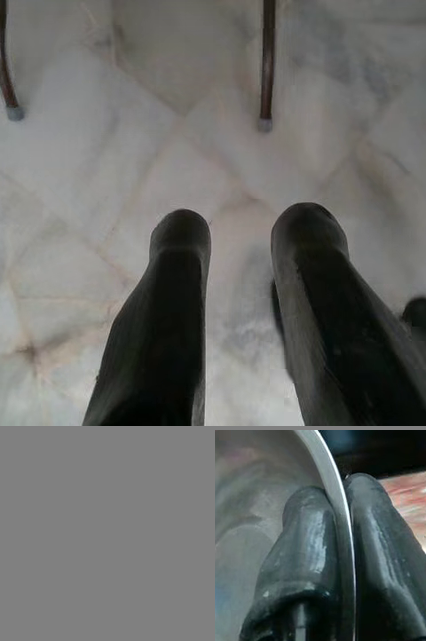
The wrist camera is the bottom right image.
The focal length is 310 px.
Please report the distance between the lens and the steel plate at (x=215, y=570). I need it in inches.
7.1 inches

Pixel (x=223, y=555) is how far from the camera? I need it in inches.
7.0 inches

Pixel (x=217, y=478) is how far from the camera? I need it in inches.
7.0 inches

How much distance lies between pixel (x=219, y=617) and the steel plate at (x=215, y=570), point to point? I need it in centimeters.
2.7 centimeters

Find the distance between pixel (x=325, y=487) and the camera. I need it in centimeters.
8.3 centimeters

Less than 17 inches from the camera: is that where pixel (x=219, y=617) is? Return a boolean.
True

